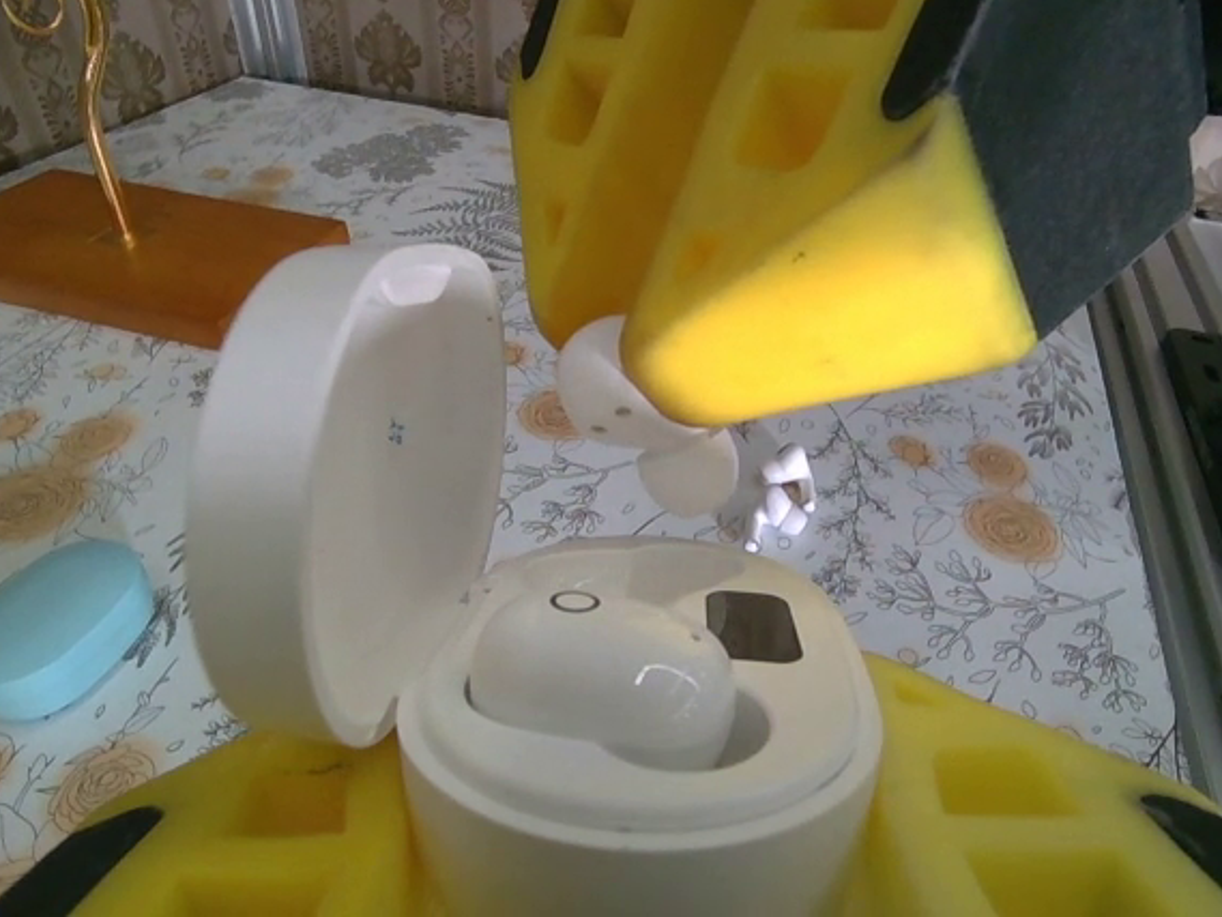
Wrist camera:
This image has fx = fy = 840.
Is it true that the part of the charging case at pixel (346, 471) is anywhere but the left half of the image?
no
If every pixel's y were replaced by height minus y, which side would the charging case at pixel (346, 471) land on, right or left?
left
